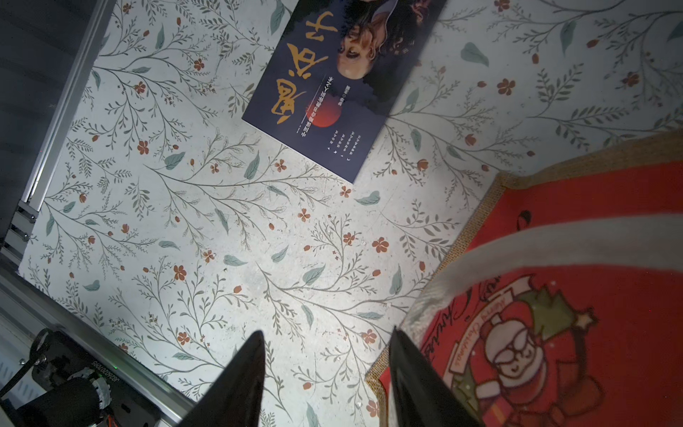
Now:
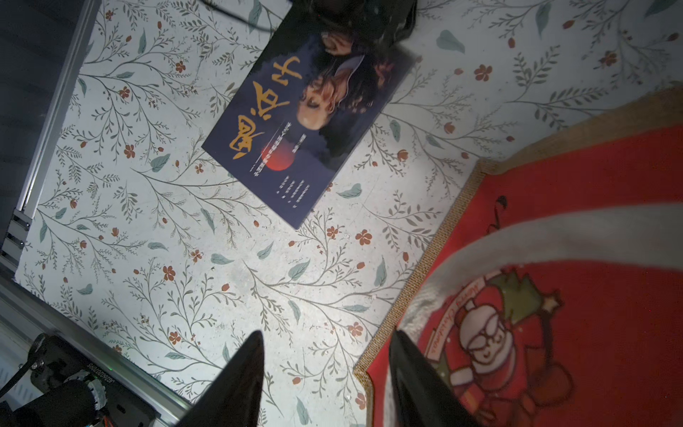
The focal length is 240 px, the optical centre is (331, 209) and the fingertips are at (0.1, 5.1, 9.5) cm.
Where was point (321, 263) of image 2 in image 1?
[336, 269]
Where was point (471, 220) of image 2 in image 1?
[490, 233]
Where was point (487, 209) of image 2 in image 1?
[508, 223]
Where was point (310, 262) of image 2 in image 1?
[325, 268]
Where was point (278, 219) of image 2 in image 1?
[293, 223]
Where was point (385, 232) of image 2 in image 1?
[402, 241]
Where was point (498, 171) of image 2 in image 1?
[520, 186]
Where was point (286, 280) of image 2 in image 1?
[300, 285]
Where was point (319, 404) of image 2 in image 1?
[330, 410]
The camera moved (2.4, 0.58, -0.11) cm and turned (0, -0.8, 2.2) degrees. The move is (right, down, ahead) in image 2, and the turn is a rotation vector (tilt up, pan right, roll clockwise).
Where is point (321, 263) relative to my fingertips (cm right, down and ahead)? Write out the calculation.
Same point in image 1: (336, 269)
Lens distortion: small
Without the rotation = (336, 269) rotated by (0, 0.8, -2.2) degrees = (342, 269)
Disparity in x = 342 − 321 = 21 px
Pixels from centre = 342 − 331 = 11 px
Depth = (focal length × move right − pixels from centre × move ahead) ÷ disparity = (240 × 2.4 − 11 × (-0.11)) ÷ 21 = (576 − (-1.21)) ÷ 21 = 577.21 ÷ 21 = 27.5 cm
Right of the camera ≈ -1.2 cm
Down from the camera ≈ 5.7 cm
Offset = (right, down, depth) − fingertips = (-1.2, 5.7, 27.5) − (0.1, 5.1, 9.5) = (-1.3, 0.6, 18.0) cm
If I closed now, would that point be between the fingertips? no
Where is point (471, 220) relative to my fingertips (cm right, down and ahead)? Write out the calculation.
Same point in image 1: (490, 233)
Lens distortion: small
Without the rotation = (490, 233) rotated by (0, 0.8, -2.2) degrees = (496, 227)
Disparity in x = 496 − 471 = 25 px
Pixels from centre = 496 − 331 = 165 px
Depth = (focal length × move right − pixels from centre × move ahead) ÷ disparity = (240 × 2.4 − 165 × (-0.11)) ÷ 25 = (576 − (-18.15)) ÷ 25 = 594.15 ÷ 25 = 23.8 cm
Right of the camera = (x − centre x) × depth ÷ focal length = (471 − 331) × 23.8 ÷ 240 = 13.9 cm
Down from the camera = (y − centre y) × depth ÷ focal length = (220 − 209) × 23.8 ÷ 240 = 1.1 cm
Offset = (right, down, depth) − fingertips = (13.9, 1.1, 23.8) − (0.1, 5.1, 9.5) = (13.8, -4.0, 14.3) cm
If I closed now, would that point be between the fingertips? no
